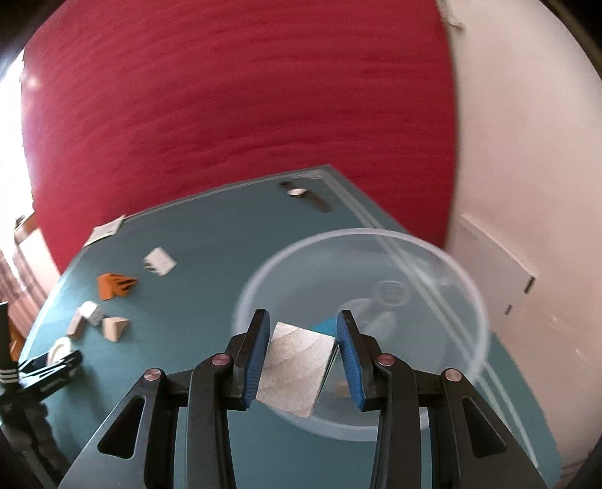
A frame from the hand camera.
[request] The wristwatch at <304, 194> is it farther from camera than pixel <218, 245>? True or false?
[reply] true
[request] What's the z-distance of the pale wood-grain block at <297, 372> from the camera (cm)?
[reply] 9.3 cm
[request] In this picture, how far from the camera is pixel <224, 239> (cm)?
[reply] 36.1 cm
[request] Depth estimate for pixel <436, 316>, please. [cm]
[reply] 19.5 cm
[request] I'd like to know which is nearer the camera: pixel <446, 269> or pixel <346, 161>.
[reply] pixel <446, 269>
